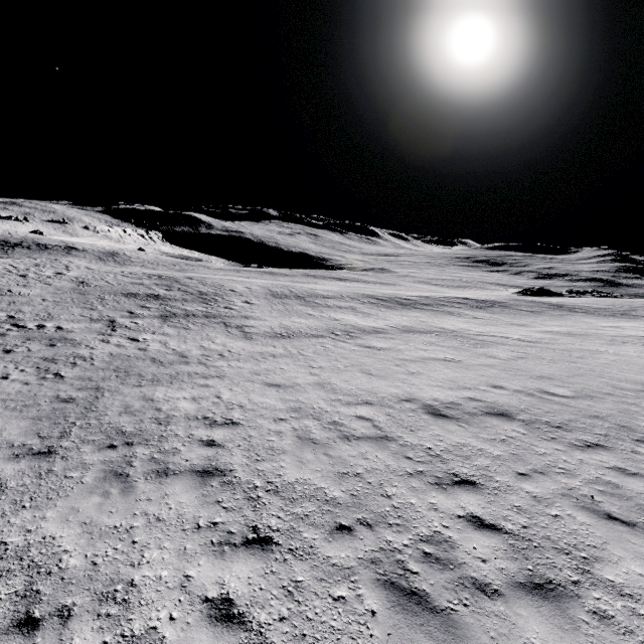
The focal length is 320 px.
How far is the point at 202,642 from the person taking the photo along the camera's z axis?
12.0ft

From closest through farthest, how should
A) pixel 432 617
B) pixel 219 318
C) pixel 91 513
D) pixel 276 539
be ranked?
1. pixel 432 617
2. pixel 276 539
3. pixel 91 513
4. pixel 219 318

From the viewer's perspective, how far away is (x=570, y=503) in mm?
5914

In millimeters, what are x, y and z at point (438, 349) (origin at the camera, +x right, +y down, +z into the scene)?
(6497, 1547, 18000)

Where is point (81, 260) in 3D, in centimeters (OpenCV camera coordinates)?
(-4991, -1282, 6669)

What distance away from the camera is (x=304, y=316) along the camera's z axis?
26531 millimetres

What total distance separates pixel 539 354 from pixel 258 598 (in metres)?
18.2

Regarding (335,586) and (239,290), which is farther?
(239,290)

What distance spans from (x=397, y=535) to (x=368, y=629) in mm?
1513

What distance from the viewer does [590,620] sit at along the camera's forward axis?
3934 mm

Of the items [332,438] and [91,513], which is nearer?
[91,513]

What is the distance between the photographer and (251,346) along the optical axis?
1719cm

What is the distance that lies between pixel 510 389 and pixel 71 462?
13.1 meters

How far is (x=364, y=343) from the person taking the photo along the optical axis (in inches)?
746

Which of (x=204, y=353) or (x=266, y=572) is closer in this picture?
(x=266, y=572)

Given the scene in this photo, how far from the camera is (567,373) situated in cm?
1372

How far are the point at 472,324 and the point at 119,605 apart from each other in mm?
28864

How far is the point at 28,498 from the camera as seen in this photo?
5922 millimetres

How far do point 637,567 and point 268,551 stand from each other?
5369 mm

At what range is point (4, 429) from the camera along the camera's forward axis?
27.6ft

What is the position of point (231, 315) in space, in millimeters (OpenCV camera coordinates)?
(-6905, -501, 24688)

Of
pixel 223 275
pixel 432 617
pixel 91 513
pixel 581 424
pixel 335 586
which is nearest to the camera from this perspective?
pixel 432 617

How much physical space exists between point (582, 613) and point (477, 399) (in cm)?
702
